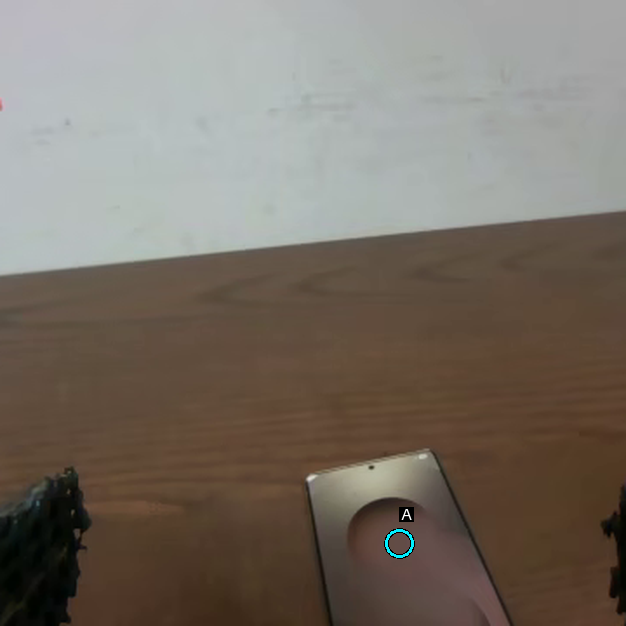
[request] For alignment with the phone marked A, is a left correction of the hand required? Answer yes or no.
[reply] no
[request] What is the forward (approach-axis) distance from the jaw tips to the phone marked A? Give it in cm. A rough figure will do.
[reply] ~13 centimetres
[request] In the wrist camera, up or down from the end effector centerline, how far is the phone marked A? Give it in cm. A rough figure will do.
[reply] down 16 centimetres
